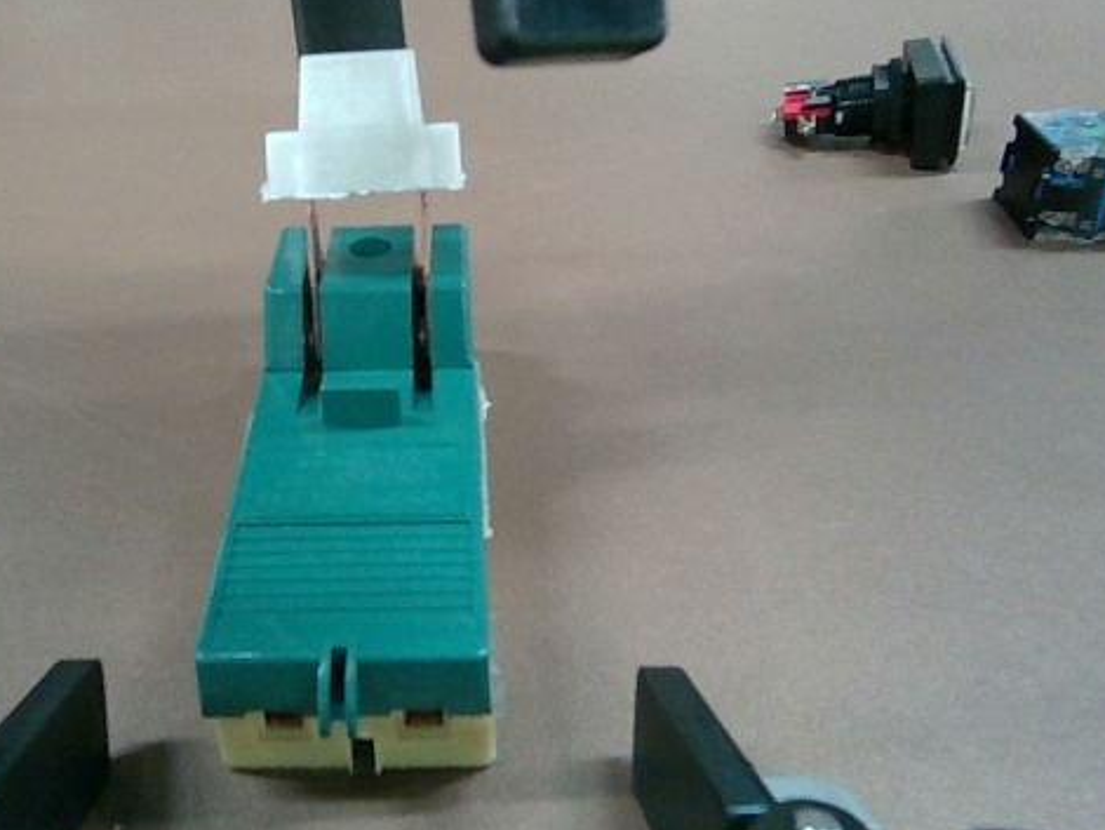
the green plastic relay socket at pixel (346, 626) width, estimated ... 0.043 metres
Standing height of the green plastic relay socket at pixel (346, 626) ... 0.049 metres
